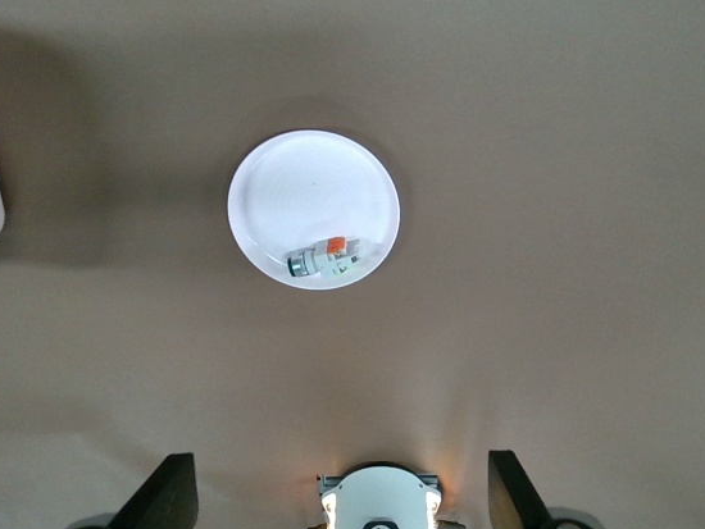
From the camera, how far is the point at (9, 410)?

72.1 centimetres

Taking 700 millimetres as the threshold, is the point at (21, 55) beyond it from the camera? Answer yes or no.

no

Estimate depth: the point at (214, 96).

50.2 centimetres

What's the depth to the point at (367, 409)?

69.3 centimetres

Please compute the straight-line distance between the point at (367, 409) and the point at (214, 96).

44.6 centimetres

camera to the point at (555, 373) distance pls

65.0 centimetres

